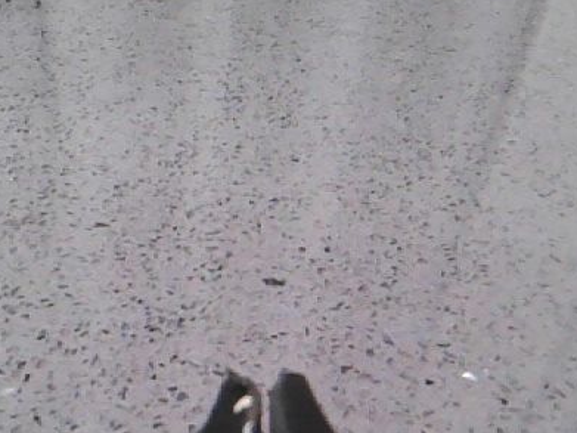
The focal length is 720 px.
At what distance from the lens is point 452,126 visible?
28.5 centimetres

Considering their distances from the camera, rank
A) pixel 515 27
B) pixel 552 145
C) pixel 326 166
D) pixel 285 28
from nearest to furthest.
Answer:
1. pixel 326 166
2. pixel 552 145
3. pixel 285 28
4. pixel 515 27

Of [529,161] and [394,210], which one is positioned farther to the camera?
[529,161]

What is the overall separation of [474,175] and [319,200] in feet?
0.199

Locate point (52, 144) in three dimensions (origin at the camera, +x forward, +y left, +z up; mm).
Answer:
(243, 80, 24)

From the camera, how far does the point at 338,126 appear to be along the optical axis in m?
0.276

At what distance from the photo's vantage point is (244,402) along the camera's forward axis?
4.01 inches

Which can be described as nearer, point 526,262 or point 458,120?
point 526,262

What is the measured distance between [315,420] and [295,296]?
0.330 ft

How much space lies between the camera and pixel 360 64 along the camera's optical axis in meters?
0.323

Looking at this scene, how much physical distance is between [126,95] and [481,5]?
218 millimetres

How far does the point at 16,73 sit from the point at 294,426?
23.2cm

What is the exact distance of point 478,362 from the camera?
0.604 ft

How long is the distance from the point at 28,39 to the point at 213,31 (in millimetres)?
81

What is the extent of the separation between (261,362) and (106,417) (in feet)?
0.128

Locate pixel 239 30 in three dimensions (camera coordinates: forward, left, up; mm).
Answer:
(339, 23, 87)

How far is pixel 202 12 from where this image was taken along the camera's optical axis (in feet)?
1.157

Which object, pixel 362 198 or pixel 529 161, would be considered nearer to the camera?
pixel 362 198

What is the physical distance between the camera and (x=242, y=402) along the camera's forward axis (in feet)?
0.335

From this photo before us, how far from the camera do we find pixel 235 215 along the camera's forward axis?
0.222m

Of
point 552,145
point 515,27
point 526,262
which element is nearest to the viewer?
point 526,262

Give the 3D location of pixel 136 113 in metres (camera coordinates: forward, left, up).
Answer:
(0.266, 0.056, 0.038)

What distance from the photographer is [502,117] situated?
29.6 cm
